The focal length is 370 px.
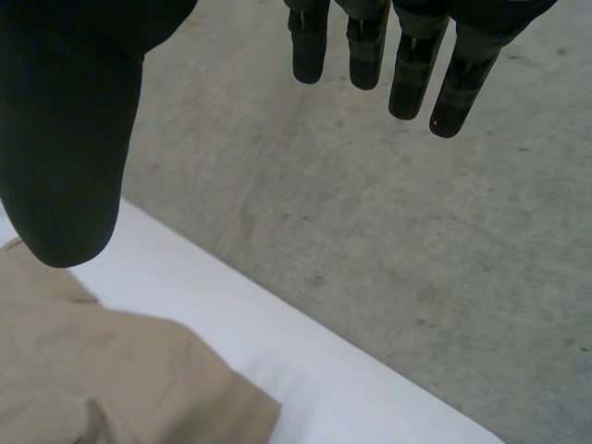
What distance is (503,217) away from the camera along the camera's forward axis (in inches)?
23.68

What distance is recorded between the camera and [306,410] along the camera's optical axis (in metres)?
0.504

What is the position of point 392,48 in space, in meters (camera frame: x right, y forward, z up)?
(0.172, 0.623, 0.293)

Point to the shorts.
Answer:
(111, 380)

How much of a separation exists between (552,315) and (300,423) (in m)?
0.448

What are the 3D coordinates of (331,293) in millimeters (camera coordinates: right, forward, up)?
(75, 702, -143)

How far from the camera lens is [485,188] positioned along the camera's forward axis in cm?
60.5

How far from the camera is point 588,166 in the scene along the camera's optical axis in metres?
0.559

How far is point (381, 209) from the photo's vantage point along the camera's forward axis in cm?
65.8

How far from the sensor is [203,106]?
73.9cm

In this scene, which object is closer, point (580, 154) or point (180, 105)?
point (580, 154)

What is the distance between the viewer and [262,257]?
0.736 metres

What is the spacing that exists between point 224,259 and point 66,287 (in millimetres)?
317

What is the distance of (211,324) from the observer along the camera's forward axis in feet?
1.863

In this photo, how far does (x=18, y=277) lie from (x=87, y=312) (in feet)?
0.340

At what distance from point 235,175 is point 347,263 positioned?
11.06 inches
